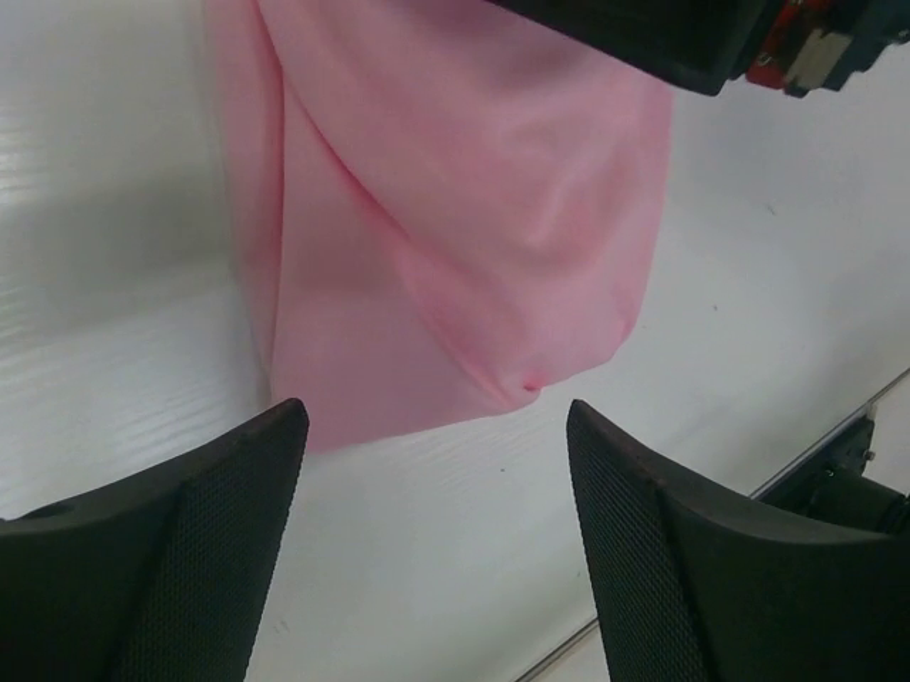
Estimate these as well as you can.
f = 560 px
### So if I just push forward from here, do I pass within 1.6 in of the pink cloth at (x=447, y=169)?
yes

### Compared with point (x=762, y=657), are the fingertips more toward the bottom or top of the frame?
Top.

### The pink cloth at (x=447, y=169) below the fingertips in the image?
No.

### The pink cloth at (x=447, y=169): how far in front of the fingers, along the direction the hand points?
Roughly 8.2 cm.

